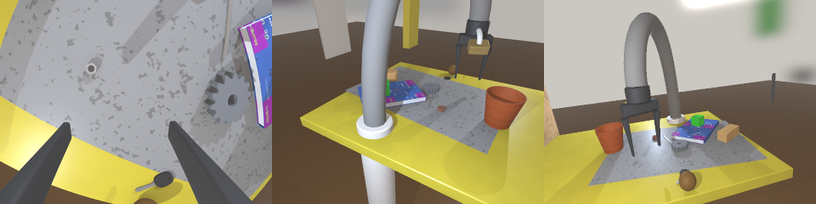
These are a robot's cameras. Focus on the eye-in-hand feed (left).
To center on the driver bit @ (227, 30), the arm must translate right.
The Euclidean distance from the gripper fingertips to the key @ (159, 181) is 11.8 centimeters.
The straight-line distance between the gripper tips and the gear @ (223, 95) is 10.8 centimeters.
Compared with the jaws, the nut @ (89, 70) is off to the left.
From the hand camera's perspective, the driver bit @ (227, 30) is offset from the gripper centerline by 8.6 centimeters up.
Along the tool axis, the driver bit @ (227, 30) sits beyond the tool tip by 4.2 centimeters.
